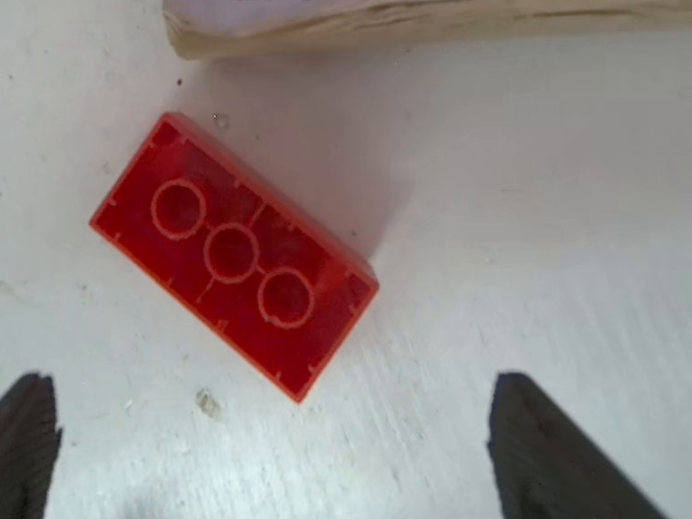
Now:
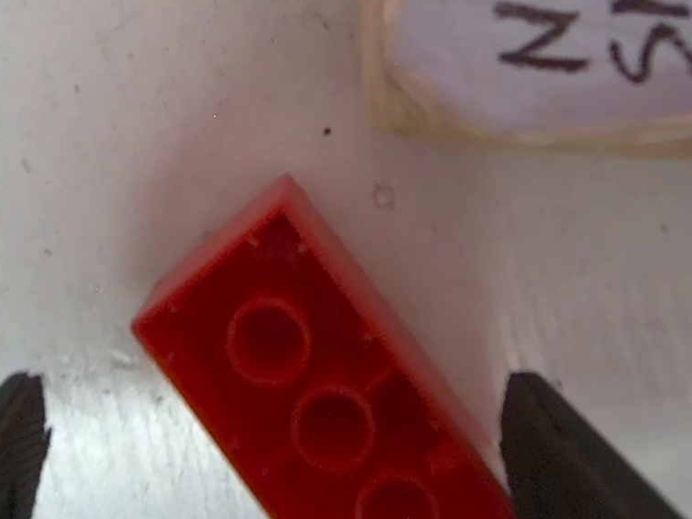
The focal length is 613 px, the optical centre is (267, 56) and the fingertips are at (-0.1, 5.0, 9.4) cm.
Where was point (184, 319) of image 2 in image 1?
[122, 208]
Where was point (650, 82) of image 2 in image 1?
out of view
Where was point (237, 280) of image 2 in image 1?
[150, 174]
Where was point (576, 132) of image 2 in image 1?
[268, 27]
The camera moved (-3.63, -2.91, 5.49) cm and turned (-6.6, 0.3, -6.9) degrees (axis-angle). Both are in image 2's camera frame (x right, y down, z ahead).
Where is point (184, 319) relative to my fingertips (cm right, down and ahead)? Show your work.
Same point in image 1: (122, 208)
Lens distortion: small
With the camera's turn undone = (122, 208) rotated by (6.6, -0.3, 6.9) degrees = (109, 117)
Disparity in y = 117 − 319 = -202 px
Pixels from centre = 117 − 56 = 61 px
Depth = (focal length × move down − pixels from centre × move ahead) ÷ disparity = (613 × (-2.91) − 61 × 5.49) ÷ (-202) = (-1783.83 − 334.89) ÷ (-202) = -2118.72 ÷ (-202) = 10.5 cm
Right of the camera ≈ -1.4 cm
Down from the camera ≈ 4.2 cm
Offset = (right, down, depth) − fingertips = (-1.4, 4.2, 10.5) − (-0.1, 5.0, 9.4) = (-1.3, -0.8, 1.1) cm
If I closed now, would that point be between the fingertips? maybe
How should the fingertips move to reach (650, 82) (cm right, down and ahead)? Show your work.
Same point in image 1: out of view, so can't triangulate
Depth by eye ≈ 7.8 cm
Right of the camera = (x − centre x) × depth ÷ focal length = (650 − 267) × 7.8 ÷ 613 = 4.9 cm
Down from the camera = (y − centre y) × depth ÷ focal length = (82 − 56) × 7.8 ÷ 613 = 0.3 cm
Offset = (right, down, depth) − fingertips = (4.9, 0.3, 7.8) − (-0.1, 5.0, 9.4) = (5.0, -4.7, -1.6) cm
If I closed now, would that point be between the fingertips? no
